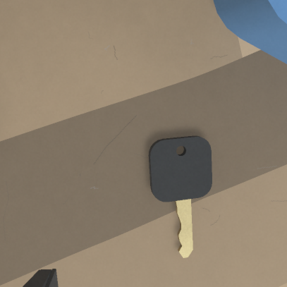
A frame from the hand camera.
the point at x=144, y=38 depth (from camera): 0.163 meters.
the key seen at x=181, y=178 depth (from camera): 0.172 meters.
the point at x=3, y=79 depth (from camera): 0.155 meters.
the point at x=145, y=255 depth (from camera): 0.177 meters.
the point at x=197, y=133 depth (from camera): 0.173 meters.
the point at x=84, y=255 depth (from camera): 0.172 meters.
